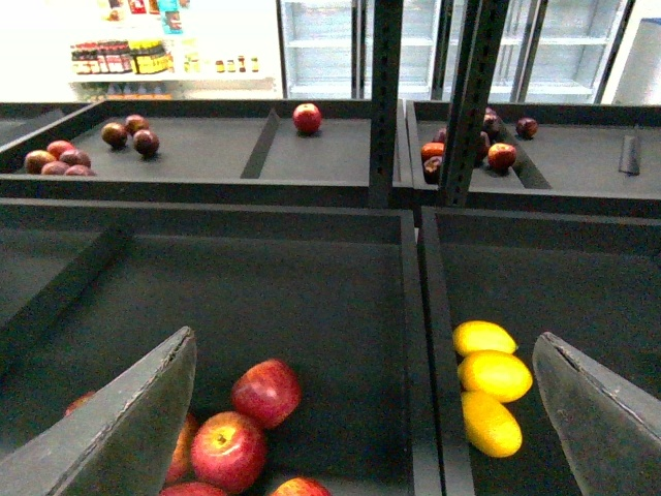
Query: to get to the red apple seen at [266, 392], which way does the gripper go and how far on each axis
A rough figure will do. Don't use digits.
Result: Left nine centimetres / down thirty-two centimetres / forward twenty-six centimetres.
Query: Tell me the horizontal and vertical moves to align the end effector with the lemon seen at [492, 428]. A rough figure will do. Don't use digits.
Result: Right seventeen centimetres / down thirty-three centimetres.
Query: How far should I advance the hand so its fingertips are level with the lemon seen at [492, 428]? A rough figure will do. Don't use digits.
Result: Twenty-two centimetres.
